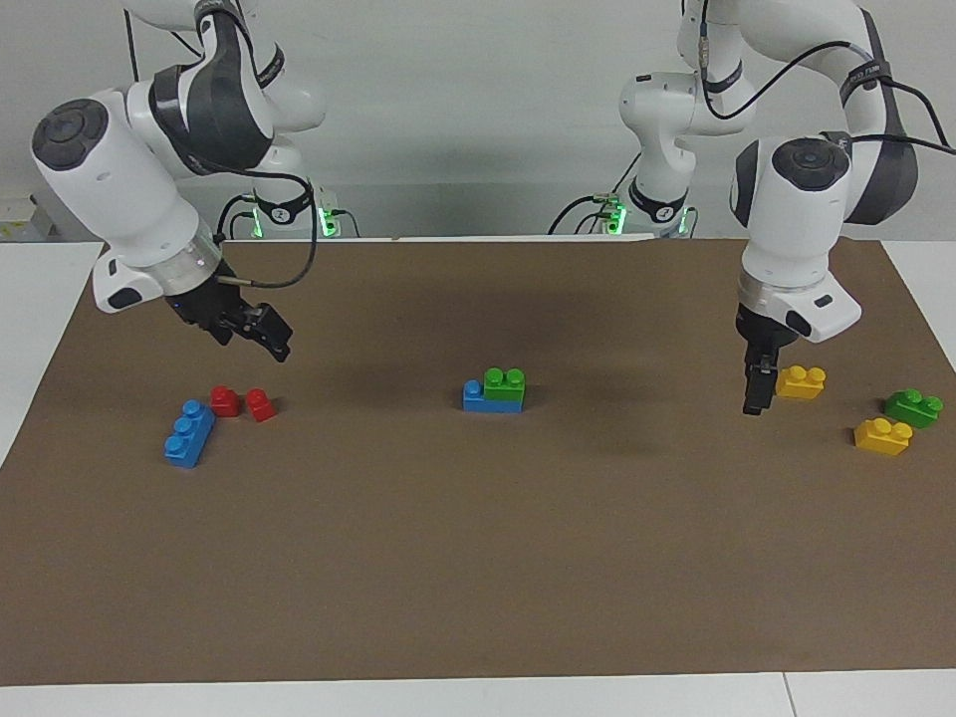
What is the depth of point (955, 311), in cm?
116.3
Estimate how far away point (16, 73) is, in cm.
155.9
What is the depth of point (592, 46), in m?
1.576
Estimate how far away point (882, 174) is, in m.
0.635
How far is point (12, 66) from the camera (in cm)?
154.8
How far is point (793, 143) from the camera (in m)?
0.602
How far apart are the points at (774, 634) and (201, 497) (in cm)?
83.2
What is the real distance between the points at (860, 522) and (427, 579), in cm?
64.6
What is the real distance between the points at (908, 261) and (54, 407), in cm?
160.4
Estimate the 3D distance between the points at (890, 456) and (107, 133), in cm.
112.1
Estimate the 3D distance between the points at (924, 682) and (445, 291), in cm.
92.1
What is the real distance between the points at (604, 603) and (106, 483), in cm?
75.7
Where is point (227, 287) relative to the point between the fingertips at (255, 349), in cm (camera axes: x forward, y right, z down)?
-12.4, 1.5, -6.6
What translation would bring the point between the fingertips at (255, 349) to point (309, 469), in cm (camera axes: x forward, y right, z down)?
15.4, 2.7, 18.4
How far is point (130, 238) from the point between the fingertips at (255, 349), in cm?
25.5
